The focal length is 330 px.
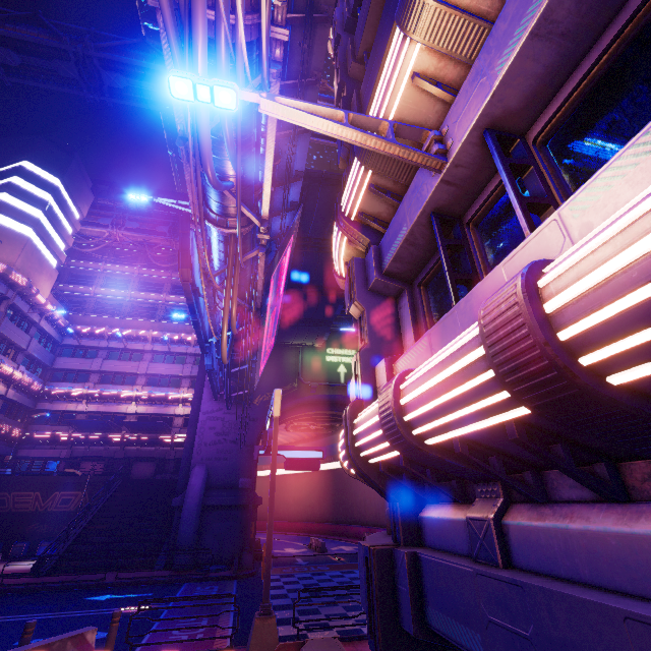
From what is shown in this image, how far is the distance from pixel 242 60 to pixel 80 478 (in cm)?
3668

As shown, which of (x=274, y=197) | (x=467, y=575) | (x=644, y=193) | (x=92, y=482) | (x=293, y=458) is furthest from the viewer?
(x=92, y=482)

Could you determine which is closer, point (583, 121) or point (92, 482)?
point (583, 121)

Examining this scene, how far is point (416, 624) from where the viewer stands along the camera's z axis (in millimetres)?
3498

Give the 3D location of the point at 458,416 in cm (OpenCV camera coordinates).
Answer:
(102, 70, 251)

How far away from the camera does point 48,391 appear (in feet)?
116

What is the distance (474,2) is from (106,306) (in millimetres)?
58117

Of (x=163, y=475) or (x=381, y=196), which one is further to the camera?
(x=163, y=475)

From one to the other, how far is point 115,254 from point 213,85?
202ft

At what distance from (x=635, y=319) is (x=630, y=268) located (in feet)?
0.71

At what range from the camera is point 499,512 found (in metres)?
3.01

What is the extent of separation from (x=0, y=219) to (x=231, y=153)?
3975cm

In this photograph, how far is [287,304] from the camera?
2248cm

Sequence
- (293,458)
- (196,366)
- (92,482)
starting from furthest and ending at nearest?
(196,366), (92,482), (293,458)

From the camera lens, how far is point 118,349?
39844 millimetres

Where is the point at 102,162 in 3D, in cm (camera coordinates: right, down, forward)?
(-4990, -3649, 7275)

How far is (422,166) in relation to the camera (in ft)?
13.1

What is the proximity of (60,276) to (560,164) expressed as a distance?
210ft

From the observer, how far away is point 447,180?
4.05m

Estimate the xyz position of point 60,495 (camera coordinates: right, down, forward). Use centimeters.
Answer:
(-2307, 1484, 2834)

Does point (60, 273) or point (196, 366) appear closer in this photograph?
point (196, 366)

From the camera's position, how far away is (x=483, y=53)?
3395 millimetres

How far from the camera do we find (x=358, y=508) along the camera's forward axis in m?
37.8
